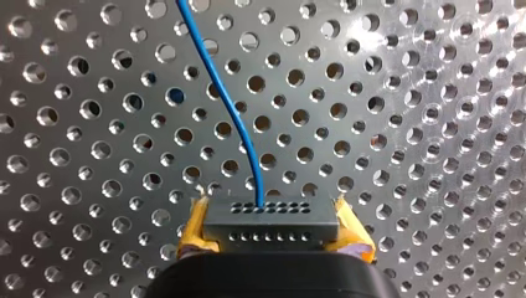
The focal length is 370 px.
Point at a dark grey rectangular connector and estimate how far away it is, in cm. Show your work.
Position in the image: (294, 225)
Endpoints: (203, 225), (337, 222)
Apparent size = √((337 - 203)² + (225 - 222)²) = 134 px
Real size ≈ 4.3 cm
Depth = focal length · real size / apparent size = 370 · 4.3 / 134 = 11.9 cm
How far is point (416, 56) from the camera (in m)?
0.194
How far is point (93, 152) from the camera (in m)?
0.185
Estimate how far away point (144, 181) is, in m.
0.191
